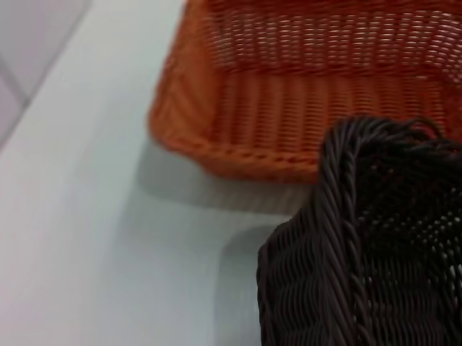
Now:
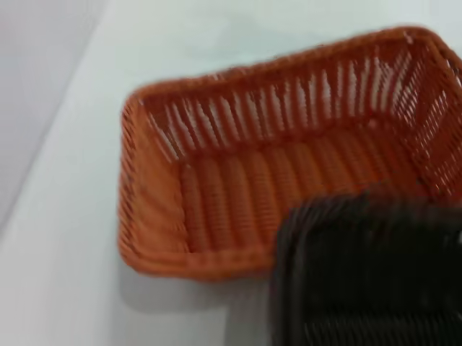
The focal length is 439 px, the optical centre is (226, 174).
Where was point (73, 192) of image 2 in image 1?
[119, 56]
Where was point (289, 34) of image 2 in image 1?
out of view
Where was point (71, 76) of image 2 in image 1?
out of view
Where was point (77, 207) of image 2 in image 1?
[122, 68]
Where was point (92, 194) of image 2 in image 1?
[136, 59]
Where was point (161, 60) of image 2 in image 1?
out of view
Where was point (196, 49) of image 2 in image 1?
out of view
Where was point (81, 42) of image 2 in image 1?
out of view
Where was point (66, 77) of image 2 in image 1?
out of view
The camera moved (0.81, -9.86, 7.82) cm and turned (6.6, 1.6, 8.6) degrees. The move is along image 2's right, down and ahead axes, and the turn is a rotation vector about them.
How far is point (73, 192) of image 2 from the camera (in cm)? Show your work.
Same point in image 1: (119, 56)
Lens distortion: small
Corrected for the turn = (119, 56) rotated by (-6.6, -1.6, -8.6) degrees = (96, 126)
Shift in y = 126 - 192 = -66 px
Pixels from centre = 126 - 174 = -48 px
Depth = (focal length · move down - pixels from centre · move ahead) / shift = (439 · (-9.86) - (-48) · 7.82) / (-66) = (-4328.54 - (-375.36)) / (-66) = -3953.18 / (-66) = 59.9 cm
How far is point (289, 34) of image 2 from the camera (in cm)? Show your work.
Same point in image 1: out of view, so can't triangulate
Depth by eye ≈ 72.6 cm
